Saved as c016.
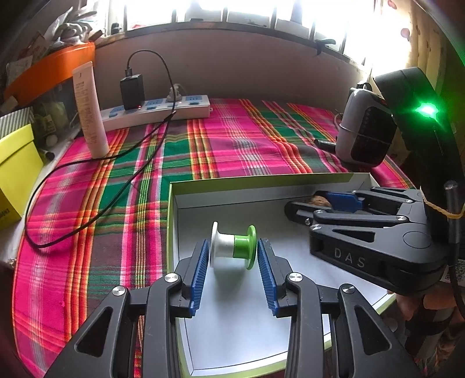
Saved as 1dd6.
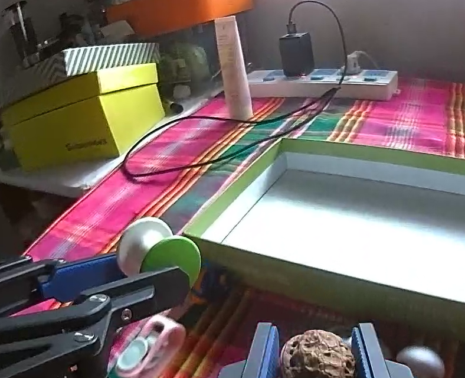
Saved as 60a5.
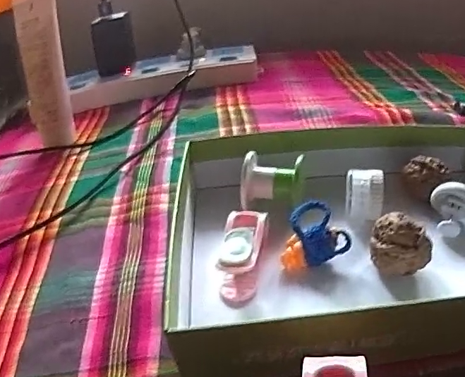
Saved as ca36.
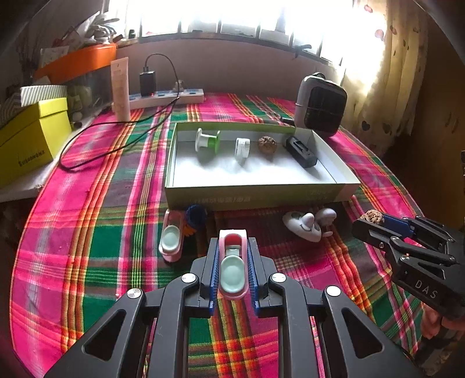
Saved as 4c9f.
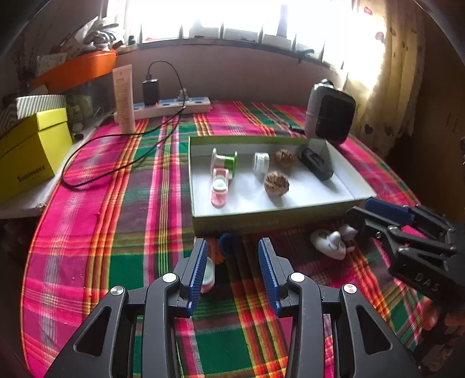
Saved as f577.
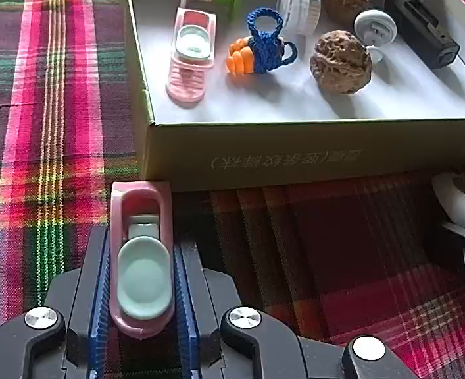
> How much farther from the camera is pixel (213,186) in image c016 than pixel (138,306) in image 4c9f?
0.094 m
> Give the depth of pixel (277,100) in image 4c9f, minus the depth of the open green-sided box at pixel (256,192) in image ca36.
0.437 m
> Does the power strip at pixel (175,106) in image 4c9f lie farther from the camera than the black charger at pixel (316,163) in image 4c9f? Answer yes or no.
yes
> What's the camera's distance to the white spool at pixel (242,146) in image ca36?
0.237 m
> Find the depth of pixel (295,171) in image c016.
0.226 m
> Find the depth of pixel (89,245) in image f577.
0.104 m
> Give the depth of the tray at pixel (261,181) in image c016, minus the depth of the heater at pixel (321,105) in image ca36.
-0.147 m
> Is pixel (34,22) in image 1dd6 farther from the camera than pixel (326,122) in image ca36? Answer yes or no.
yes
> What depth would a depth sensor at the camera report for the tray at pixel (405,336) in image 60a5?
0.142 m
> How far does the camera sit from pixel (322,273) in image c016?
0.135 m
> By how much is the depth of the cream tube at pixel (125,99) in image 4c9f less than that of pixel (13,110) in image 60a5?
0.273 m
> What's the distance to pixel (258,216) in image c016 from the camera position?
0.171 m
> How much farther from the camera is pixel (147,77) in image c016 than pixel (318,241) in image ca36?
0.207 m
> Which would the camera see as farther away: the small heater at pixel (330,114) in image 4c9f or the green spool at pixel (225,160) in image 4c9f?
the small heater
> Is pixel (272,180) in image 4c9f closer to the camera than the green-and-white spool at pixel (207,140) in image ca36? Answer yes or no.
yes
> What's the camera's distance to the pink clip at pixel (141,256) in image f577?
0.106 m
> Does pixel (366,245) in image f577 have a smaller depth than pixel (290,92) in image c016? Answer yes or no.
yes
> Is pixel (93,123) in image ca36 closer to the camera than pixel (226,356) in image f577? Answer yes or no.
no
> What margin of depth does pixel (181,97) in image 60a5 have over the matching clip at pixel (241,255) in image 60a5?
0.240 m
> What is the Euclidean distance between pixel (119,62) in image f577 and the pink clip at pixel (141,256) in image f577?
0.106 m
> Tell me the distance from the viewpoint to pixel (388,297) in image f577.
0.142 m
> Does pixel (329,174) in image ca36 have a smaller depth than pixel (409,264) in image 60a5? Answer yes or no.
no
